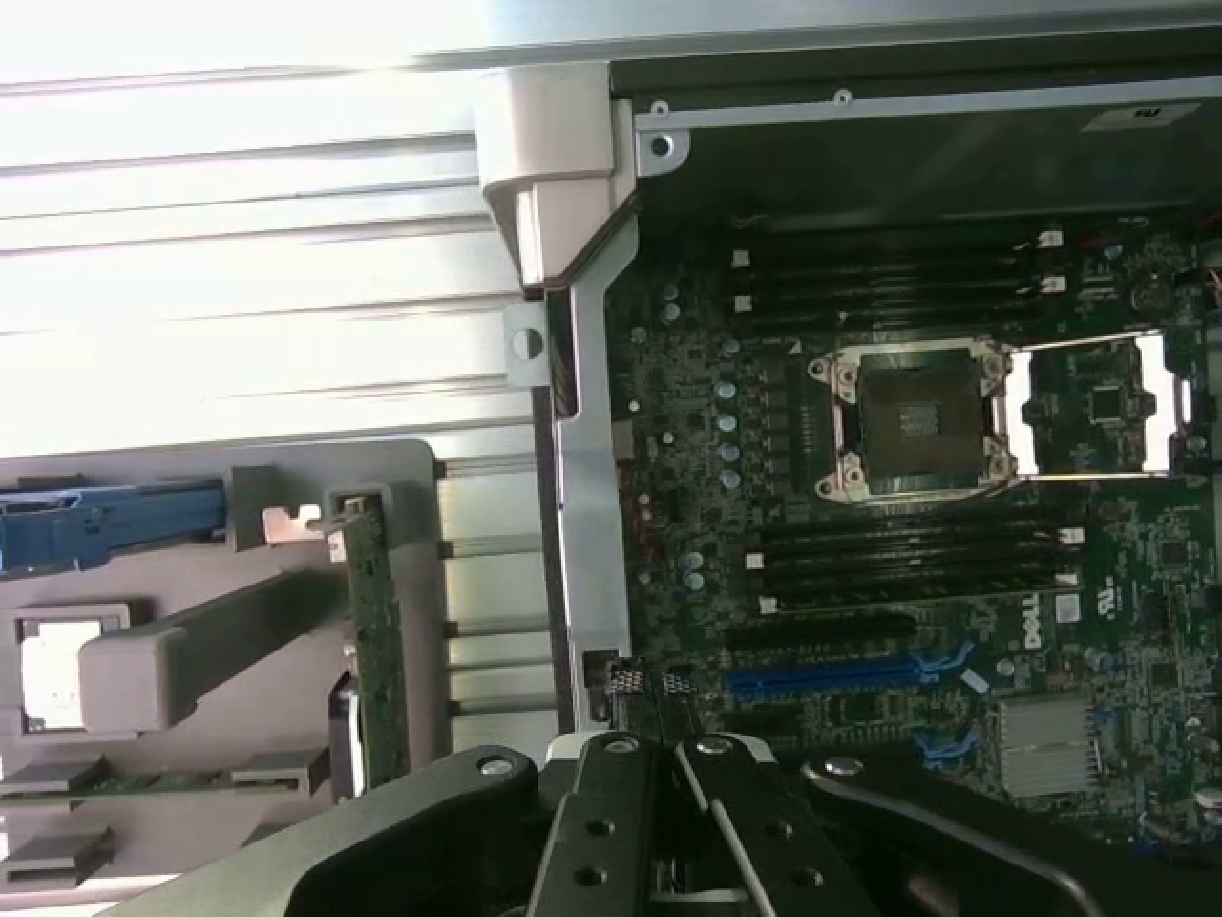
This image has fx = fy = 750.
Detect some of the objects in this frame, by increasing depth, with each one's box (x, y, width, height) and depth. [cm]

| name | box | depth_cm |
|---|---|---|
| blue plastic part | [0, 480, 225, 93] | 23.3 |
| blue plastic part | [913, 728, 67, 38] | 35.0 |
| green computer motherboard | [607, 218, 615, 626] | 35.2 |
| blue plastic part | [724, 642, 250, 55] | 35.3 |
| silver heatsink | [1001, 695, 97, 104] | 35.4 |

